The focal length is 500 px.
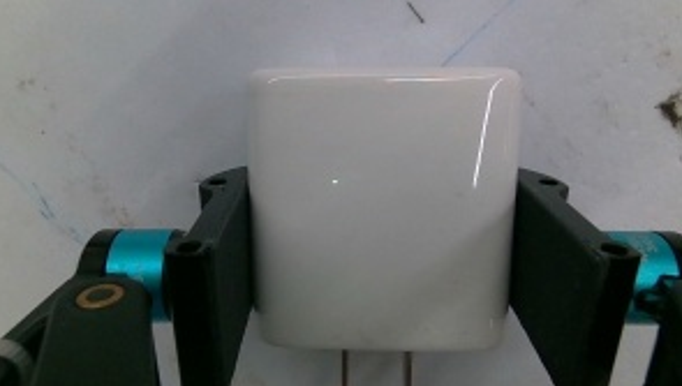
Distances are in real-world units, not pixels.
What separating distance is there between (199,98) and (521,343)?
0.088 meters

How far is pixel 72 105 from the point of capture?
0.107 metres

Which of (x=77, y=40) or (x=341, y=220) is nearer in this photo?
(x=341, y=220)

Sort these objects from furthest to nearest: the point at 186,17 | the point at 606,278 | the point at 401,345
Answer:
the point at 186,17 > the point at 401,345 > the point at 606,278

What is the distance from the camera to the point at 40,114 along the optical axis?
10.8 cm

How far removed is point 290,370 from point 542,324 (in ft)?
0.198

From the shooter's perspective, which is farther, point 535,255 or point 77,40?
point 77,40

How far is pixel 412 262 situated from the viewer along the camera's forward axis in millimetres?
81

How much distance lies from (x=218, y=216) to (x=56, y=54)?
62mm

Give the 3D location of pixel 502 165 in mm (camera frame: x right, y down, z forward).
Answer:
(25, -4, 79)

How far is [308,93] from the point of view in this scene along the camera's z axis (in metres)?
0.078

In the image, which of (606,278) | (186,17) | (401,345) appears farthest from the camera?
(186,17)

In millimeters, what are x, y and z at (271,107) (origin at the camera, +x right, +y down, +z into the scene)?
(-11, -13, 79)

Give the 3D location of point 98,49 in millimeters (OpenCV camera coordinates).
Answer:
(-51, -30, 105)

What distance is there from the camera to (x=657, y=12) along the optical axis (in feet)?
0.331

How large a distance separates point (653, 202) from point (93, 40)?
0.403 ft

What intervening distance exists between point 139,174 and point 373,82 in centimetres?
6.0

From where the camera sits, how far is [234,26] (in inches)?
4.09

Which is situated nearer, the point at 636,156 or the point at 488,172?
the point at 488,172

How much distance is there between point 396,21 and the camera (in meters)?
0.103

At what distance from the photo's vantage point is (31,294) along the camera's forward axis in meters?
0.113

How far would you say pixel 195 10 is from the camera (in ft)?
0.340
